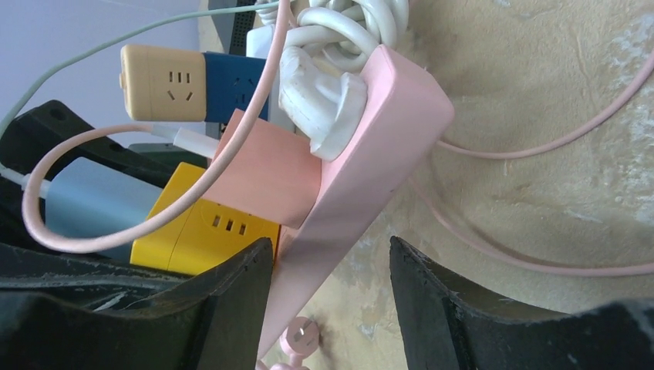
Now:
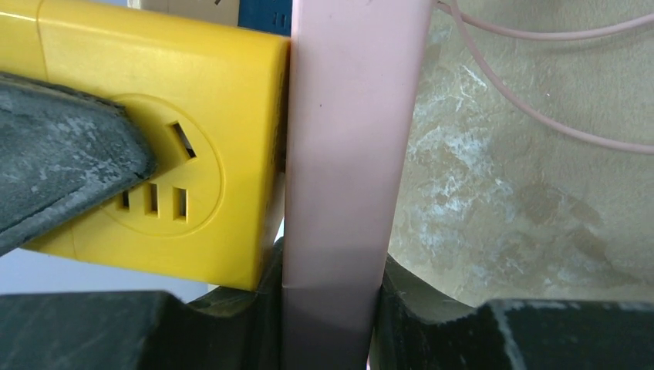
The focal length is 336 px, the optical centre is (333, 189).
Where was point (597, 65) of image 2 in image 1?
[430, 151]
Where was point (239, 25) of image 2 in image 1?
[207, 109]
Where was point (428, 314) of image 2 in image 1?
on the gripper
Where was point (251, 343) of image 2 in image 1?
on the gripper
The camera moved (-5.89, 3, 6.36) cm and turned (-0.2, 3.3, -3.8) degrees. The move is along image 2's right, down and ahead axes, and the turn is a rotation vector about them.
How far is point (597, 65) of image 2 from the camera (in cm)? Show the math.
In image 1: (430, 151)
Lens distortion: small
With the camera's turn undone = (430, 151) rotated by (0.2, -3.3, 3.8) degrees = (412, 156)
Disparity in x = 412 - 597 = -185 px
Pixels from centre = 412 - 333 = 79 px
Depth = (focal length * move right - pixels from centre * move ahead) / disparity = (336 * (-5.89) - 79 * 6.36) / (-185) = (-1979.04 - 502.44) / (-185) = -2481.48 / (-185) = 13.4 cm
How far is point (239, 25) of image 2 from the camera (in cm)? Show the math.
In image 1: (207, 109)
Lens distortion: small
With the camera's turn undone = (207, 109) rotated by (0.2, -3.3, 3.8) degrees = (190, 97)
Disparity in y = 97 - 25 = 72 px
Pixels from centre = 97 - 189 = -92 px
Depth = (focal length * move down - pixels from centre * move ahead) / disparity = (336 * 3 - (-92) * 6.36) / 72 = (1008 - (-585.12)) / 72 = 1593.12 / 72 = 22.1 cm
